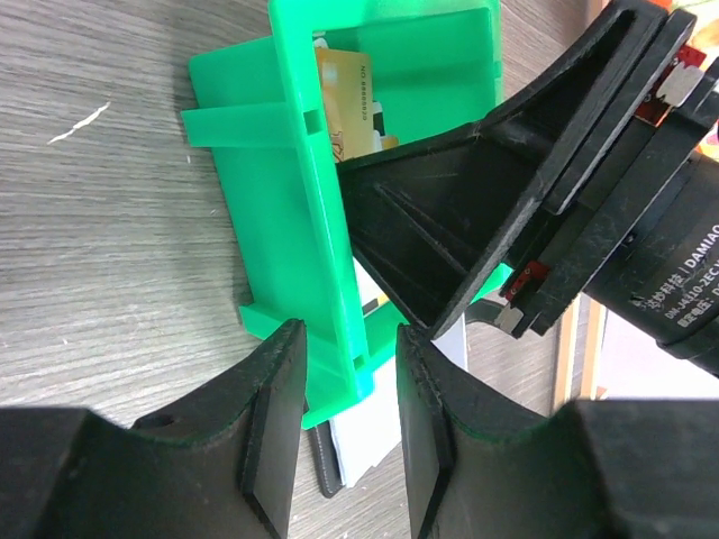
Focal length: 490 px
<question>The surface at <315, 151> — depth?</question>
<answer>~0.149 metres</answer>
<question>Give the 3D distance separating the surface at <7, 362> and the surface at <374, 21>.</question>
<answer>~0.172 metres</answer>
<question>Give the depth of the surface at <635, 189> relative to the camera.</question>
<answer>~0.129 metres</answer>
<question>How far does the surface at <198, 198> lie from the point of view of this shot?</question>
<answer>~0.208 metres</answer>
<question>How far off is the surface at <635, 189> from the surface at <314, 99>?</question>
<answer>~0.094 metres</answer>
